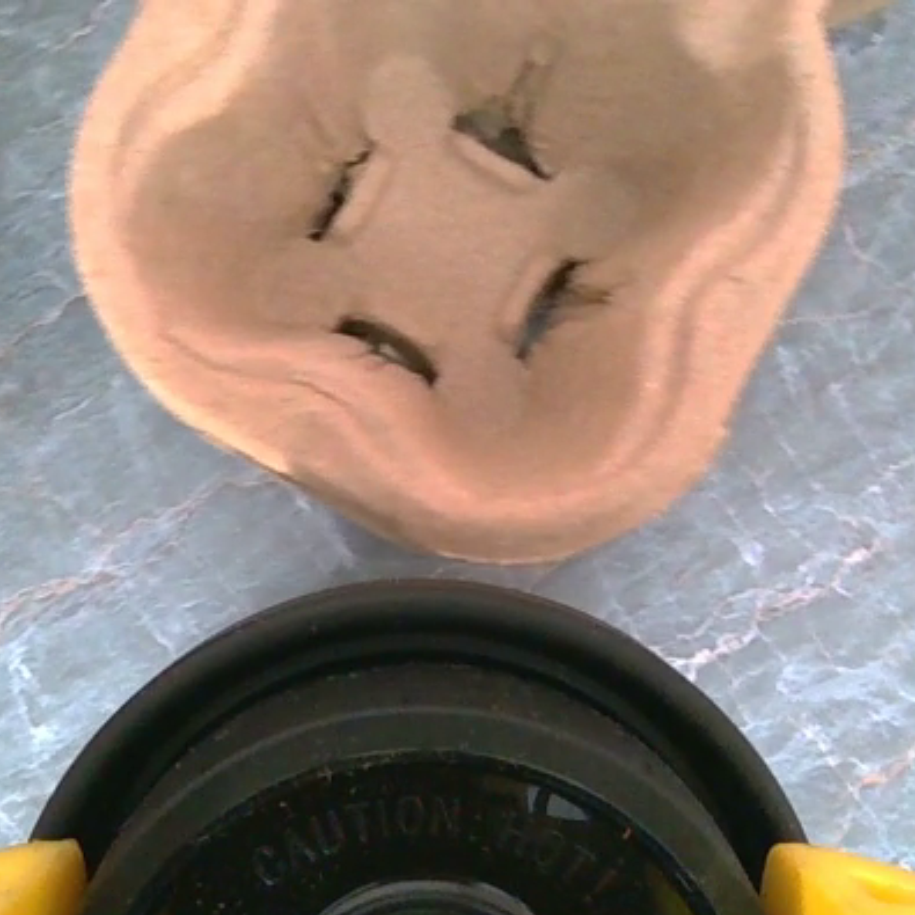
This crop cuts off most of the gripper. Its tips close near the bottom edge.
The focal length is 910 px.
finger alignment to the takeout coffee at pixel <418, 883> (millimetres): left by 1 / up by 11
the takeout coffee at pixel <418, 883> camera distance (millimetres): 79
